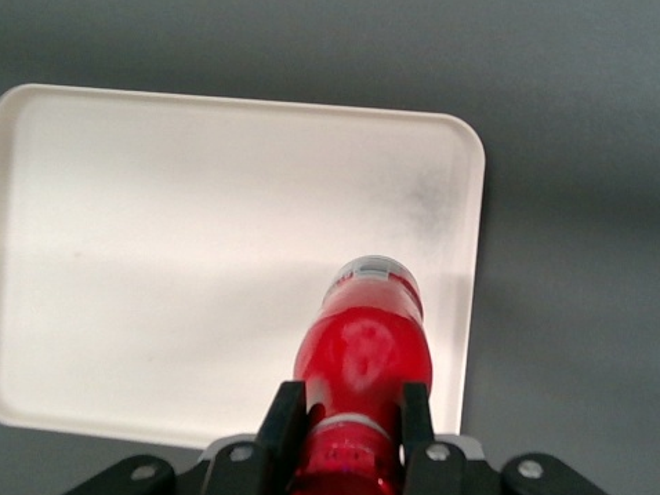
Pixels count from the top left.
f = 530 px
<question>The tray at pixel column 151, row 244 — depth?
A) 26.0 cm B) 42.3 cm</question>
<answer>B) 42.3 cm</answer>
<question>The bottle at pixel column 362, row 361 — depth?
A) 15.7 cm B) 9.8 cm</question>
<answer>A) 15.7 cm</answer>
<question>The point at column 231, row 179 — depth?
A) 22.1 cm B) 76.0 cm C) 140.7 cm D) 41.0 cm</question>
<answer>D) 41.0 cm</answer>
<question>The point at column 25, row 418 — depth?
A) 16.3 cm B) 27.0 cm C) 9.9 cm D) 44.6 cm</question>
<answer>D) 44.6 cm</answer>
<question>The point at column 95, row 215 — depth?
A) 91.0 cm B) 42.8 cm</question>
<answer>B) 42.8 cm</answer>
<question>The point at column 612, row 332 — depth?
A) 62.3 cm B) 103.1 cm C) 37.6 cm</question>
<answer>C) 37.6 cm</answer>
